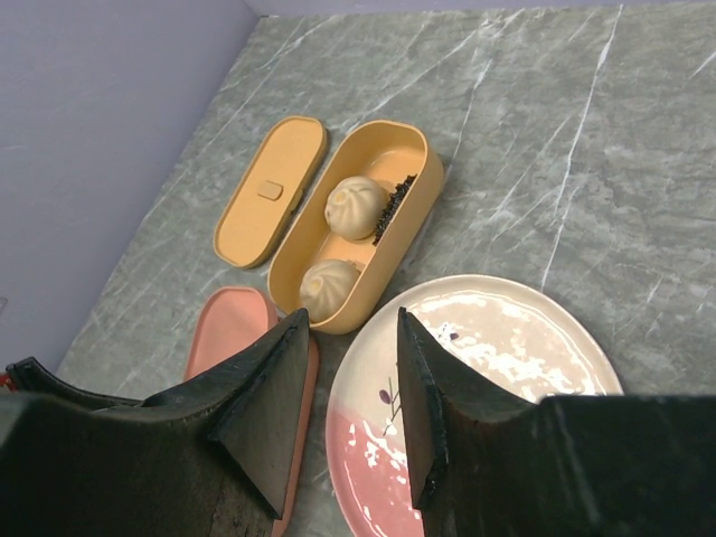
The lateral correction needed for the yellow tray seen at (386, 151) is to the right.
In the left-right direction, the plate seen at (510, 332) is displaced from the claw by 10.3cm to the right.
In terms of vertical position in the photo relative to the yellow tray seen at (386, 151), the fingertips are further down.
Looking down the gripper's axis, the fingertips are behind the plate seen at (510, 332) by 7.7cm.
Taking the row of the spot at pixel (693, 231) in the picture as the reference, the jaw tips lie below it.
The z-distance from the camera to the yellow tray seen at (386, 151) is 42.1cm.
